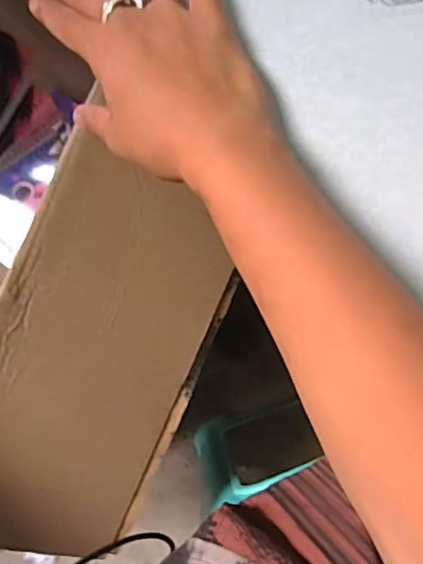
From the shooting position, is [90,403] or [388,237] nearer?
[388,237]

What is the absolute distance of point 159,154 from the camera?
11.06 inches

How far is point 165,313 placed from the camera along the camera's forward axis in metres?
0.503

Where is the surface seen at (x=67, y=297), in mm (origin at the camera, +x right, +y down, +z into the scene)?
(-108, 14, 465)

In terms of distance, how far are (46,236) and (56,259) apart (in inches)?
0.73

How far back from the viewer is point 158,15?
0.300 meters

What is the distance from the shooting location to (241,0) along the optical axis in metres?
0.317

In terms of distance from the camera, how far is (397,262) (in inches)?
11.45

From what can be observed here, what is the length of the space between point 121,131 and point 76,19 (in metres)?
0.065

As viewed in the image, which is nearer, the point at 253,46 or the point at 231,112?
the point at 231,112

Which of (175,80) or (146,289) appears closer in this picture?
(175,80)

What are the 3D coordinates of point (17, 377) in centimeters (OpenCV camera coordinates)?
(-14.4, 7.5, 45.8)

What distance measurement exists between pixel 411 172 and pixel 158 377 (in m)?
0.301

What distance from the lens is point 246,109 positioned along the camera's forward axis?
27.5 cm

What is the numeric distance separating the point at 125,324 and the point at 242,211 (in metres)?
0.264

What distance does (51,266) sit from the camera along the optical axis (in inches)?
17.87

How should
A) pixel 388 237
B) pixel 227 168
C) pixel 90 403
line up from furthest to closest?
pixel 90 403 > pixel 388 237 > pixel 227 168

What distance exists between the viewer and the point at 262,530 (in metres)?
0.391

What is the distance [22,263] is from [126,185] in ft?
0.321

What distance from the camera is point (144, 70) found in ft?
0.925

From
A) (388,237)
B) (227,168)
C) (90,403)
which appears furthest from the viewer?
(90,403)

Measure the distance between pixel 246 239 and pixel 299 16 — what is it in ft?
0.480

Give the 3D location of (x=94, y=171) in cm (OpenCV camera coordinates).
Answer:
(-8.4, -8.2, 45.7)
